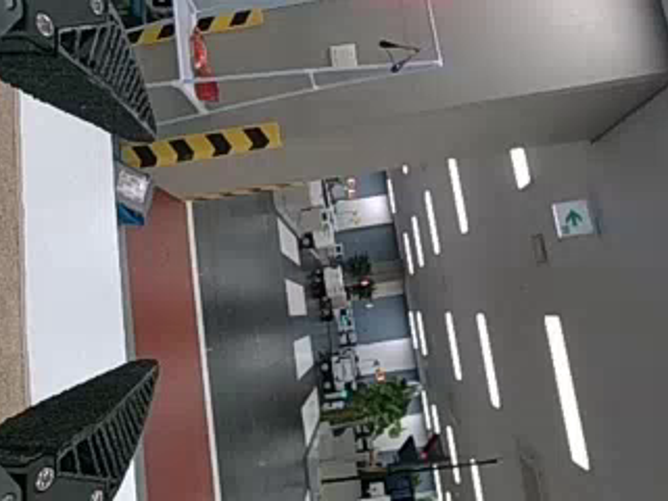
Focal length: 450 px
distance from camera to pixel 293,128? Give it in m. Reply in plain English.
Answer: I'd estimate 2.22 meters.
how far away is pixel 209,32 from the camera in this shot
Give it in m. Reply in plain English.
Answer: Roughly 2.30 meters from the viewpoint.
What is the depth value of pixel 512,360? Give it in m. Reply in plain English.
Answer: Somewhere near 5.39 meters.
